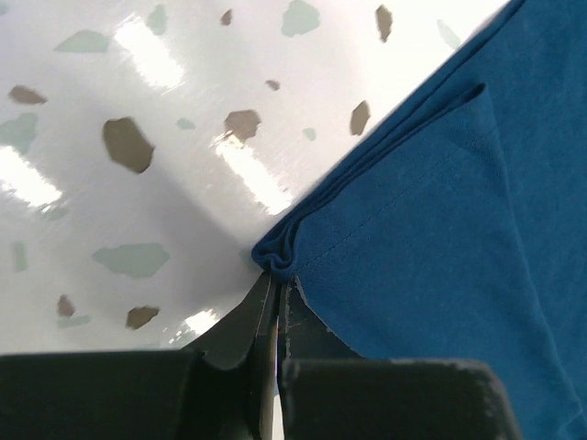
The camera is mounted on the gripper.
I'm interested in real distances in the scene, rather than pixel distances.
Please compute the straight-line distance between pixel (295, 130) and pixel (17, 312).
The vector from pixel (295, 130) to pixel (17, 312) has a length of 11.8cm.
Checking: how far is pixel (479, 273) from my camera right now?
From the lens, pixel (479, 273) is about 19.3cm away.
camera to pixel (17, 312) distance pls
In camera coordinates, pixel (17, 312) has a depth of 12.1cm.
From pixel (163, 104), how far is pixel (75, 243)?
Going straight from pixel (163, 104) to pixel (75, 243) covers 5.6cm.
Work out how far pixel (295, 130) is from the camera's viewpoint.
The z-distance from the camera to pixel (295, 130) is 14.0cm.
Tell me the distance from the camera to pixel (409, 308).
Pixel (409, 308) is at a depth of 18.3cm.
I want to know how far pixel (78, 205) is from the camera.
The image puts pixel (78, 205) at a depth of 11.9cm.
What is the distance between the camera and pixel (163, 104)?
From the lens, pixel (163, 104) is about 12.1cm away.
